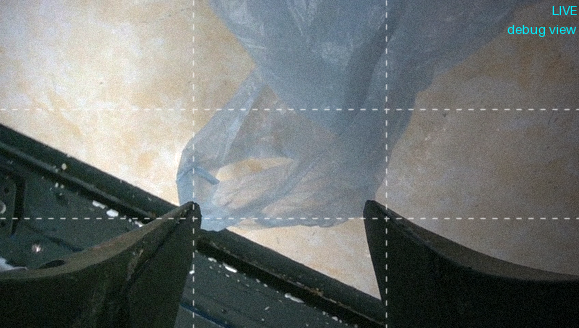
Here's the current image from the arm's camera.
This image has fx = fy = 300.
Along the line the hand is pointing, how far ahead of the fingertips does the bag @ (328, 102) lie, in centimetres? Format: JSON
{"result_cm": 9.5}
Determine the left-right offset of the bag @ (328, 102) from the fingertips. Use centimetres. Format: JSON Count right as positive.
{"right_cm": 3.2}
